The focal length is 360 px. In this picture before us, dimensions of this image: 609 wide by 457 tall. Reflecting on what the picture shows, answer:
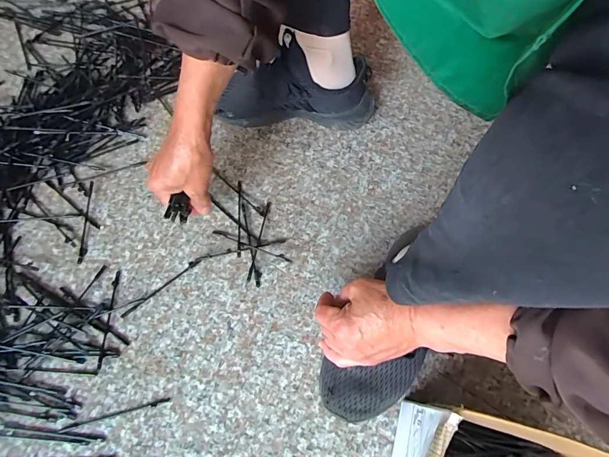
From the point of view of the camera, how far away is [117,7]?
0.630 meters

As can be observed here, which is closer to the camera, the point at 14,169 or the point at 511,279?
the point at 511,279

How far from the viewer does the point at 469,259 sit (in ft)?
0.761

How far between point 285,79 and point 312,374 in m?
0.372

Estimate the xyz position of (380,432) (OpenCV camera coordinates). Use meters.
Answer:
(0.085, 0.226, 0.402)

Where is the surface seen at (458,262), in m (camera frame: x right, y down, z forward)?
(0.105, 0.023, 0.248)

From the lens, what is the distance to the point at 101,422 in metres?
0.397

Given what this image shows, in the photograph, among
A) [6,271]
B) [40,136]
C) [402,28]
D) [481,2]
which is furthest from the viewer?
[40,136]

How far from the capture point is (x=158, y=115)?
1.819 ft

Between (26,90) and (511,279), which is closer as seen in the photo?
(511,279)

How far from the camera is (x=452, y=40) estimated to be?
1.076ft

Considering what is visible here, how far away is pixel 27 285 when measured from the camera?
1.473 feet

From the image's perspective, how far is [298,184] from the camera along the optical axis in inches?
20.48

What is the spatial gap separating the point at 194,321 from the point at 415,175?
0.363 metres

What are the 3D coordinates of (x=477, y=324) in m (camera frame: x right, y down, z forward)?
(0.130, 0.072, 0.272)

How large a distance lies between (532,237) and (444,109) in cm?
47.0

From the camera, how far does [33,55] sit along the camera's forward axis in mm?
590

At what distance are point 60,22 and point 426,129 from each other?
633 millimetres

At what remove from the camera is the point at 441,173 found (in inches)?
20.98

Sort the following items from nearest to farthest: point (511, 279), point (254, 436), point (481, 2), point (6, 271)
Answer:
1. point (511, 279)
2. point (481, 2)
3. point (254, 436)
4. point (6, 271)

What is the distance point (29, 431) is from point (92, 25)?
60.5cm

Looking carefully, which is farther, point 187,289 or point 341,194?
point 341,194

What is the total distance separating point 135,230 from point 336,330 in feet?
1.006
